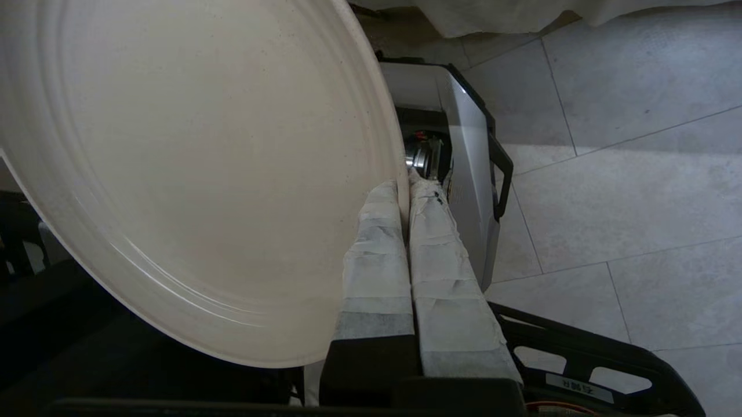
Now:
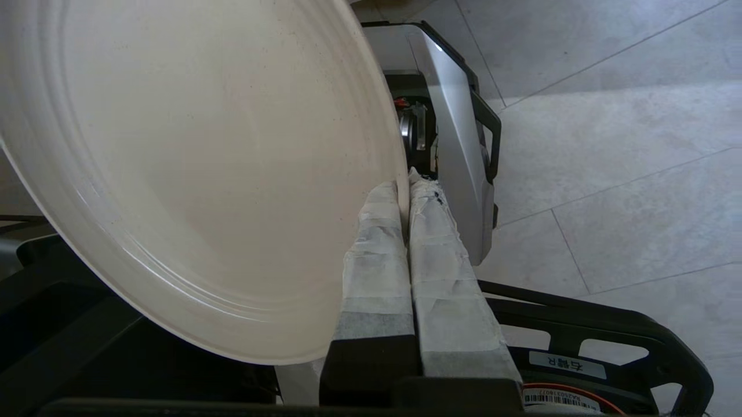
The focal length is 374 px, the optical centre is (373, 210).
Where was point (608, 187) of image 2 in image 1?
[669, 247]
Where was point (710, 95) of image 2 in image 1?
out of view
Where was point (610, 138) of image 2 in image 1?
[679, 199]
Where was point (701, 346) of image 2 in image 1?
out of view
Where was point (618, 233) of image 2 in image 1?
[673, 294]
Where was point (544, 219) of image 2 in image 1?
[598, 271]
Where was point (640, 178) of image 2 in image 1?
[705, 242]
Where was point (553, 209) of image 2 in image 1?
[608, 262]
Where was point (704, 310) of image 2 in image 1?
out of view
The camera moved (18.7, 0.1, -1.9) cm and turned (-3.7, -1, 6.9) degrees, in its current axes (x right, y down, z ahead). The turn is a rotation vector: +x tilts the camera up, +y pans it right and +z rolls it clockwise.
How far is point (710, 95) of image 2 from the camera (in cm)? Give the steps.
In image 1: out of view, so can't triangulate
Depth ~ 84.5 cm
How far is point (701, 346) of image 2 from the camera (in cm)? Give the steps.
In image 1: out of view, so can't triangulate
Depth ~ 114.0 cm
